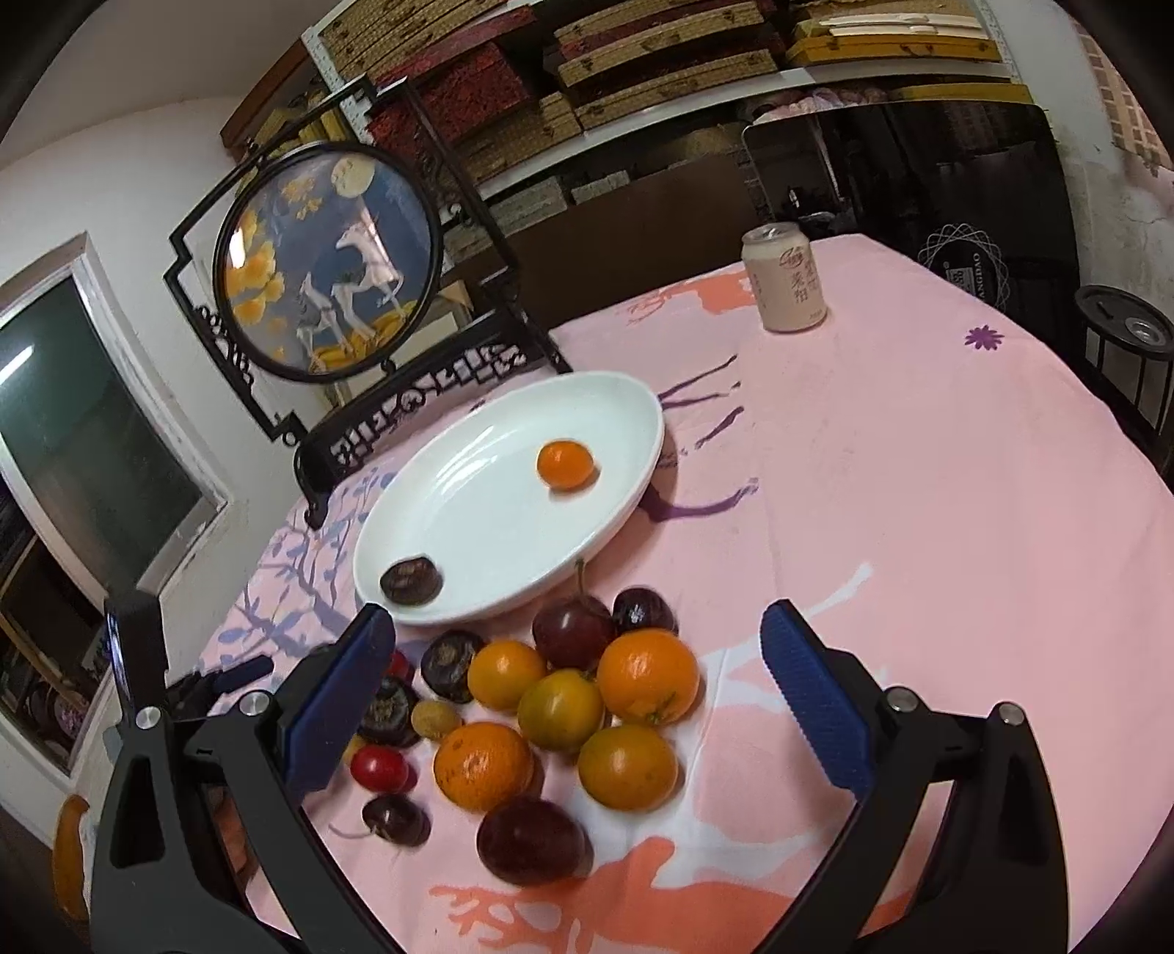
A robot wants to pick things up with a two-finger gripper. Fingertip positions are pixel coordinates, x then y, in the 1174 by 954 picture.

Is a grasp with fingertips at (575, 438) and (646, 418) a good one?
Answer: No

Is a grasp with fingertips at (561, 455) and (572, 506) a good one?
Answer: Yes

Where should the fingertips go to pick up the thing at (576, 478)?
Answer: [[536, 483], [610, 459]]

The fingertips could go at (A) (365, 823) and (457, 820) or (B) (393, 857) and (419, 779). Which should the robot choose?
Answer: A

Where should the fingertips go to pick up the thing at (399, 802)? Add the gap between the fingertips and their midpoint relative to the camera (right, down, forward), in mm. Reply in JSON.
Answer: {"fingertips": [[387, 851], [426, 790]], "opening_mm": 44, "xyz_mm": [-86, 169, 163]}

